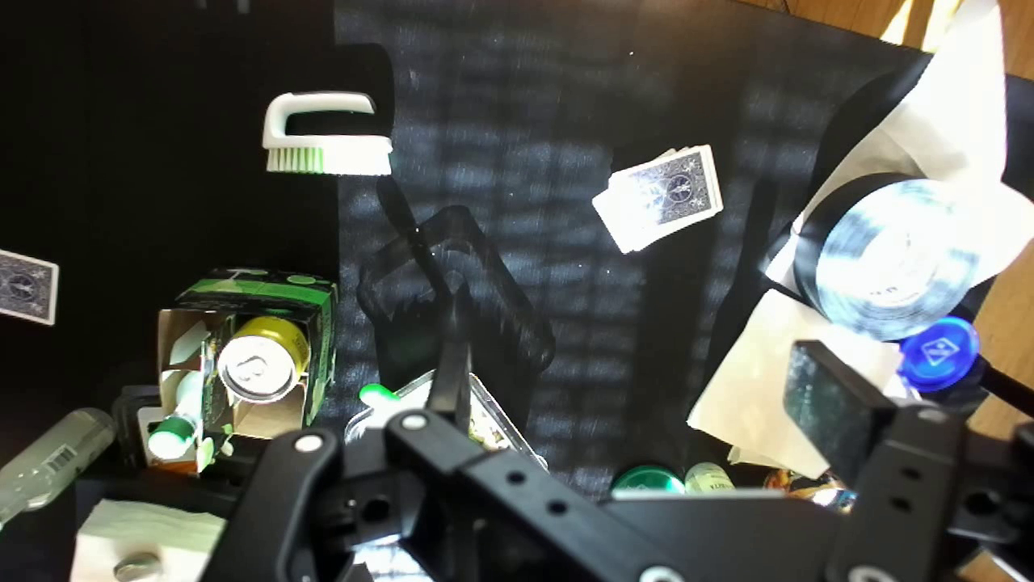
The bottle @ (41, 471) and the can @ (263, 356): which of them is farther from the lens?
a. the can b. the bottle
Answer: b. the bottle
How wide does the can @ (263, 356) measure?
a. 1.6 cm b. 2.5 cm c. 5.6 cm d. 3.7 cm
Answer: c. 5.6 cm
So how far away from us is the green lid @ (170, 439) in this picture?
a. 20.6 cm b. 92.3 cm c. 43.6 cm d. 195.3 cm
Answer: c. 43.6 cm
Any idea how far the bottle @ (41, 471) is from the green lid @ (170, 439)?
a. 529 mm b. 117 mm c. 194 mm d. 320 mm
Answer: c. 194 mm
